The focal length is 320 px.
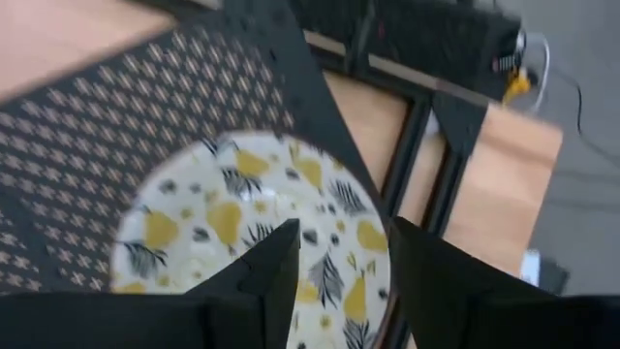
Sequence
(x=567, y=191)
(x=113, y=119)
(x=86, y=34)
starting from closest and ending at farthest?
(x=113, y=119) → (x=86, y=34) → (x=567, y=191)

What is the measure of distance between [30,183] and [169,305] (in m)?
0.221

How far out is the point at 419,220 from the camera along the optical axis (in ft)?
1.145

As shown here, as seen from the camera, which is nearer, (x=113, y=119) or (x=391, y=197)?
(x=113, y=119)

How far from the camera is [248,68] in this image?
21.2cm

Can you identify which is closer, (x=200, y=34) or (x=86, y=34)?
(x=200, y=34)

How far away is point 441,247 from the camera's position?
3.17 inches

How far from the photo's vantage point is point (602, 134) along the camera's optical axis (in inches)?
49.53

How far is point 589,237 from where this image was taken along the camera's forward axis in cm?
124.1

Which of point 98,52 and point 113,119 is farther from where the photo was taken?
point 98,52

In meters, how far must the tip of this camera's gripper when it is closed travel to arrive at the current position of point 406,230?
0.024

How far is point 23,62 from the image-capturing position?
0.323 m

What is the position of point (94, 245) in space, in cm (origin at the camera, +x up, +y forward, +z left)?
(-4.5, 20.7, 14.4)

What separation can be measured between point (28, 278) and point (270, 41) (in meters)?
0.227

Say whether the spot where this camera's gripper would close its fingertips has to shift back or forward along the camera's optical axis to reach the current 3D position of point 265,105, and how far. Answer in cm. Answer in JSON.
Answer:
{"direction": "forward", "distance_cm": 10.8}

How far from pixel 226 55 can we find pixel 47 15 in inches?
10.11

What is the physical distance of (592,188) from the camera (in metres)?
1.250

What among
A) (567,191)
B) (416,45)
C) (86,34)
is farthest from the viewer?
(567,191)

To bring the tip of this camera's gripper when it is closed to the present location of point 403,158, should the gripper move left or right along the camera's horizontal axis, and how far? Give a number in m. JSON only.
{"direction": "right", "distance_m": 0.089}

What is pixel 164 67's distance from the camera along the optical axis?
201mm

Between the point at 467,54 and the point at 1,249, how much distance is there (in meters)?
0.751

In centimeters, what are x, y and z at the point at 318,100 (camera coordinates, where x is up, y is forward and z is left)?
(5.4, 22.0, -0.5)

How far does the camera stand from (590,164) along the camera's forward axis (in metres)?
1.253

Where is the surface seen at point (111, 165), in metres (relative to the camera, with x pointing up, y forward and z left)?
(0.008, 0.198, 0.127)

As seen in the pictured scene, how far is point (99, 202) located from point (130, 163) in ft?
0.106

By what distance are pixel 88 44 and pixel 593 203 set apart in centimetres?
166.7

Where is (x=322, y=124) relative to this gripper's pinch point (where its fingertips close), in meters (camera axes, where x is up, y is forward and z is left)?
(0.056, 0.114, 0.003)
